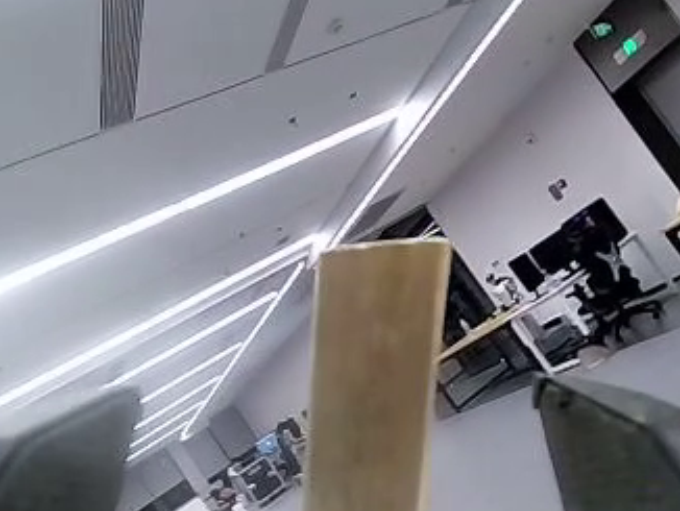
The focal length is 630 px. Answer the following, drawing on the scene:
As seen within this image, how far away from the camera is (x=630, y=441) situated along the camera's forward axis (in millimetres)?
69

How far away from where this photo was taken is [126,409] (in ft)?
0.305

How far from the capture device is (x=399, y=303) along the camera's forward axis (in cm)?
10.0

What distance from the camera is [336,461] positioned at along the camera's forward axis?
95 mm

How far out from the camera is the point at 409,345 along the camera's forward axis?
96 mm

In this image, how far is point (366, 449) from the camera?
0.306ft

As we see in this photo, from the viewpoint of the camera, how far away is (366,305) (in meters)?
0.101

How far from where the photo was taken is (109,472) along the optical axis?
0.086 m

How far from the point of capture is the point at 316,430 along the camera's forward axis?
96 mm
